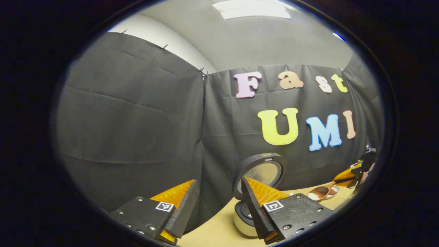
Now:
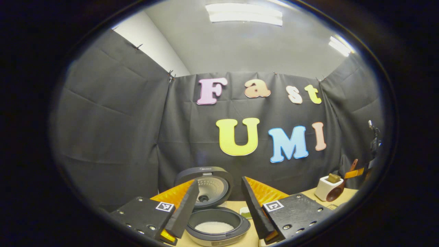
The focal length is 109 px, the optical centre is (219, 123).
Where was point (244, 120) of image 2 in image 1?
[284, 111]
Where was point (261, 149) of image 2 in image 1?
[300, 137]
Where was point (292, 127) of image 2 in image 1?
[326, 115]
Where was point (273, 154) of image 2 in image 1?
[311, 142]
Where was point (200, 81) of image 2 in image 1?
[235, 75]
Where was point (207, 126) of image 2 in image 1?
[249, 118]
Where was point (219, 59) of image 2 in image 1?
[243, 54]
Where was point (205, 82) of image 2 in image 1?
[240, 76]
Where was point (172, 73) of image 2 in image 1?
[204, 70]
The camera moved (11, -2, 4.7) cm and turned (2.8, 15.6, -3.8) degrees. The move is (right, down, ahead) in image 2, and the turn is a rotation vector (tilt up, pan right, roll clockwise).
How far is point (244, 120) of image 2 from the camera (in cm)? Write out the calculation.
In image 1: (284, 111)
Lens distortion: too large to triangulate
Depth by eye: about 86.3 cm
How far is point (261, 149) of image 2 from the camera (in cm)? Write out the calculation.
In image 1: (300, 137)
Lens distortion: too large to triangulate
Depth by eye: about 76.1 cm
